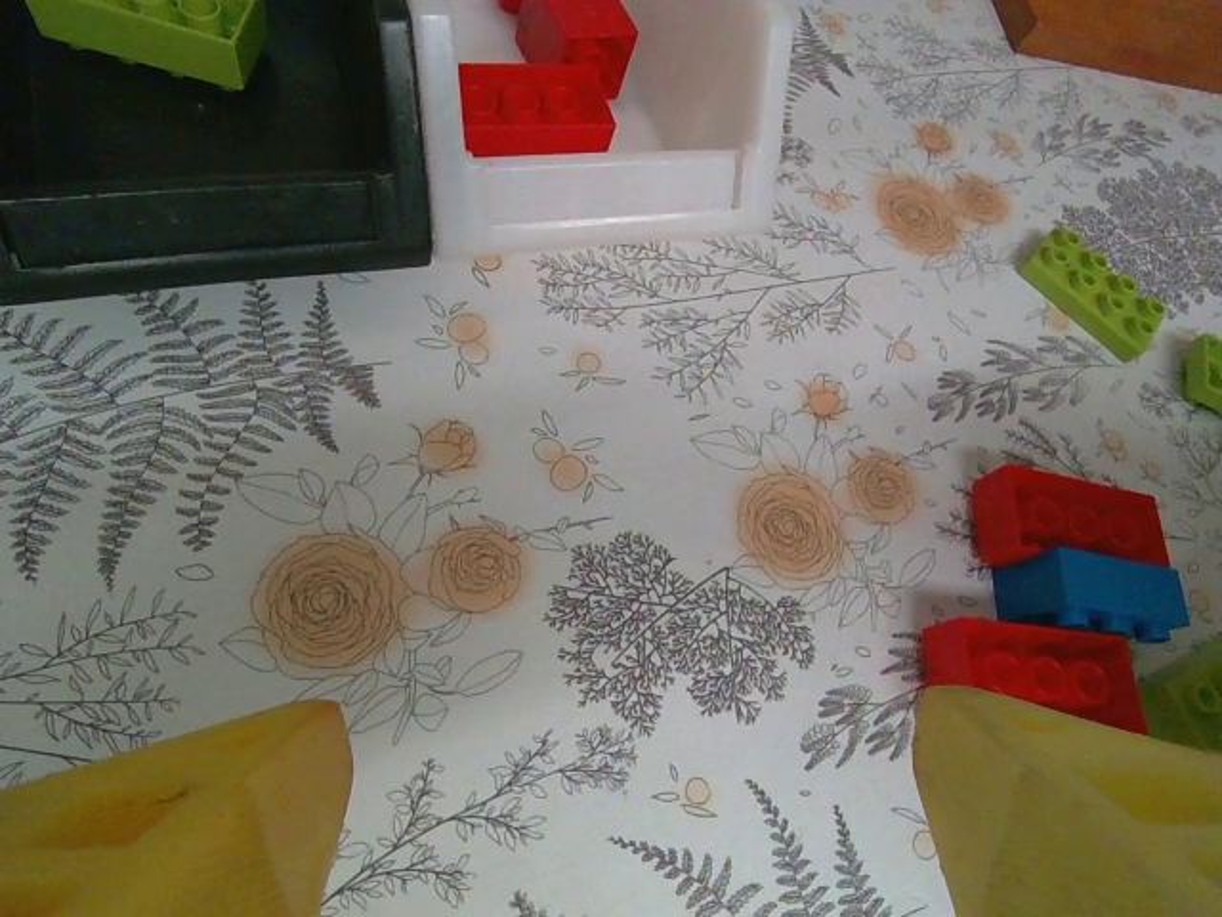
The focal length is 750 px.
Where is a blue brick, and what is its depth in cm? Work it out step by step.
Pixel: (1066, 587)
Edge pixels: (1086, 627), (1097, 555)
Size in the image = √((1097 - 1086)² + (627 - 555)²) = 73 px
Physical size ≈ 2.4 cm
Depth = focal length · physical size / size in the image = 750 · 2.4 / 73 = 24.7 cm
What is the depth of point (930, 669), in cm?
23.8
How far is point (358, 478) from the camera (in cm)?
22.2
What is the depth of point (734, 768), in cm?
21.6
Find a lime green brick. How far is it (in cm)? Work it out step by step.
Pixel: (1066, 272)
Edge pixels: (1038, 246), (1151, 340)
Size in the image = √((1151 - 1038)² + (340 - 246)²) = 147 px
Physical size ≈ 6.3 cm
Depth = focal length · physical size / size in the image = 750 · 6.3 / 147 = 32.1 cm
